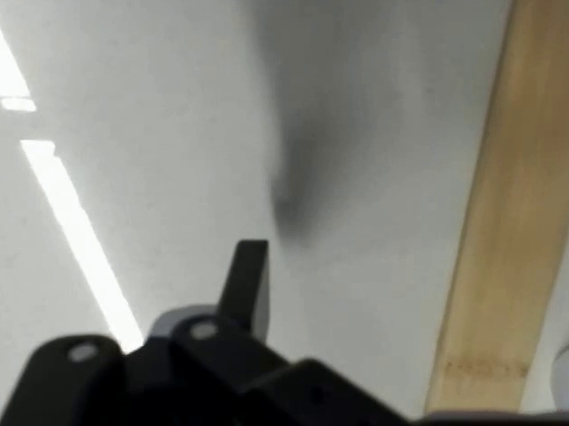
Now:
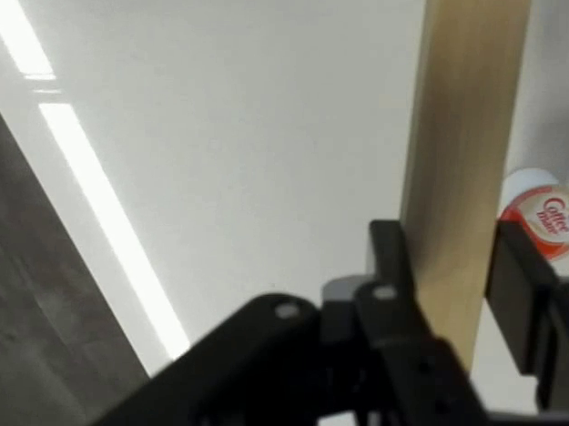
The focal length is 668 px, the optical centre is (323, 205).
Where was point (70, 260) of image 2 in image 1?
hidden
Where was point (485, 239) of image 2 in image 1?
moved
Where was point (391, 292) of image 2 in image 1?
on the gripper
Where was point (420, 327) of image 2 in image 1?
on the gripper
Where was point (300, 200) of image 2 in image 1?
hidden
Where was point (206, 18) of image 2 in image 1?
[93, 106]
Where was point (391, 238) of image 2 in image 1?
on the gripper
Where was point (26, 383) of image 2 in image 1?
out of view
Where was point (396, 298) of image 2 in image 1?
on the gripper
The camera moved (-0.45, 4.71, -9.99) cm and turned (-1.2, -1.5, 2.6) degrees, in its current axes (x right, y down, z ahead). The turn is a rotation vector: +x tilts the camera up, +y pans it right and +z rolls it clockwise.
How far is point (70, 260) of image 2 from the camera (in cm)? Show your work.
Same point in image 1: hidden, so can't triangulate
Depth ~ 134.2 cm
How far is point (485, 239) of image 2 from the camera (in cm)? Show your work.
Same point in image 1: it moved, so can't triangulate
Depth ~ 16.6 cm
